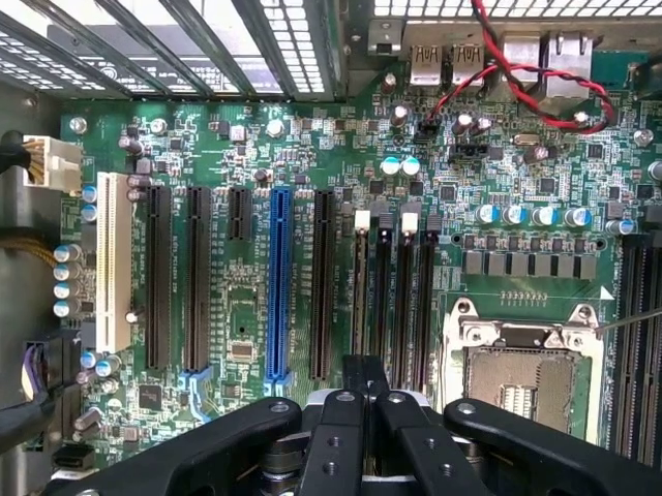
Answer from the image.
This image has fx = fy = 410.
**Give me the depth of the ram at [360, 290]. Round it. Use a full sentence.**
Seen from the camera, the ram at [360, 290] lies at a depth of 7 in.

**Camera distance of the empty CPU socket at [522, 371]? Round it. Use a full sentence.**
From the lens, the empty CPU socket at [522, 371] is about 8 in away.

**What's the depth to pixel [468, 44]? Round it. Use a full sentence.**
Pixel [468, 44] lies at roughly 7 in from the camera.

